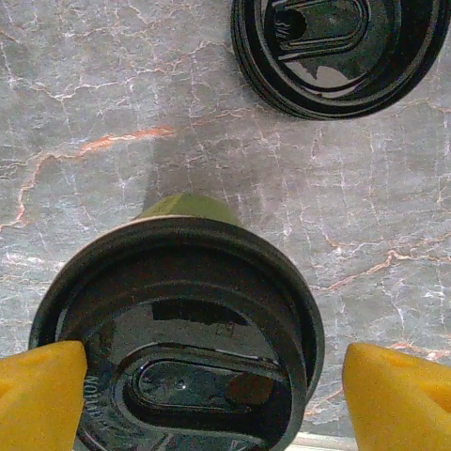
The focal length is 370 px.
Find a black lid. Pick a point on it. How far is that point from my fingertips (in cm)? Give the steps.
Where the fingertips would meet: pixel (216, 360), depth ≈ 9.3 cm
Black lid: pixel (318, 58), depth ≈ 17.0 cm
Forward = object depth - fingertip depth = 17.0 - 9.3 = 7.7 cm
Right of the fingertips ≈ 4.8 cm
Down from the fingertips ≈ -11.2 cm
Straight-line distance = √(forward² + right² + down²) = √(7.7² + 4.8² + (-11.2)²) = 14.4 cm
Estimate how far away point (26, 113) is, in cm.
20.0
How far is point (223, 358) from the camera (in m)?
0.10
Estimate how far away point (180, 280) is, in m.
0.09
